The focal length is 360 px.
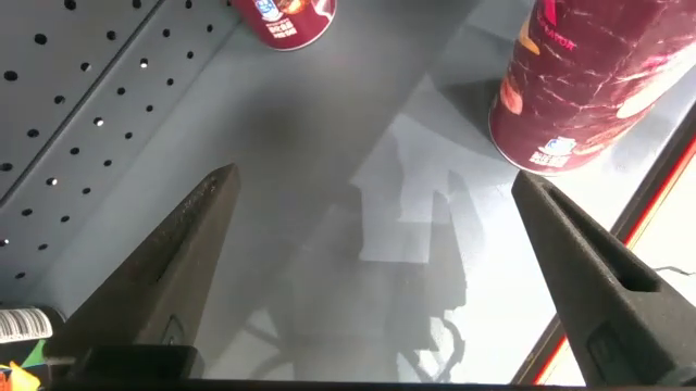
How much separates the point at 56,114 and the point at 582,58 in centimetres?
26.8

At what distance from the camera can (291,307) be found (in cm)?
21.6

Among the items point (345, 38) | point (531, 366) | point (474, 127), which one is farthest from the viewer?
point (345, 38)

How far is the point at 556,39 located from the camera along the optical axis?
118 millimetres

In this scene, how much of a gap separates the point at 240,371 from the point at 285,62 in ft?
0.686

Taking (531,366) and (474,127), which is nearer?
(531,366)

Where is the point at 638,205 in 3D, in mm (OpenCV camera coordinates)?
(155, 3, 188)

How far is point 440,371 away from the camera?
189mm

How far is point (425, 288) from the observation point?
0.660 ft

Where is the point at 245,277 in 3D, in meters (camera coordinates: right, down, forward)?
(-0.066, 0.050, 0.227)

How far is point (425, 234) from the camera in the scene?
8.22 inches

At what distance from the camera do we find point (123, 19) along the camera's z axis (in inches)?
8.29

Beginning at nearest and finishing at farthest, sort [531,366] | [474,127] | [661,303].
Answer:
[661,303] → [531,366] → [474,127]

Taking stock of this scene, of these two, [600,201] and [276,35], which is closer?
[600,201]

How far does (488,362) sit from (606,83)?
0.466ft

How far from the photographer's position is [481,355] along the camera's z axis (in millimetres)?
187

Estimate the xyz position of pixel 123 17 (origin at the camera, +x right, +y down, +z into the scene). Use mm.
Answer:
(-135, -109, 210)

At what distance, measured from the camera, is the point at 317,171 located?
0.233 m

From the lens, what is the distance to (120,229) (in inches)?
10.07

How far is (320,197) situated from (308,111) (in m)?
0.062

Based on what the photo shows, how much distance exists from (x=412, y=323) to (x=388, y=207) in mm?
68

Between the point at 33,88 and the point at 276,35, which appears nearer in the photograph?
the point at 33,88

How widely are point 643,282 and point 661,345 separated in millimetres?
20
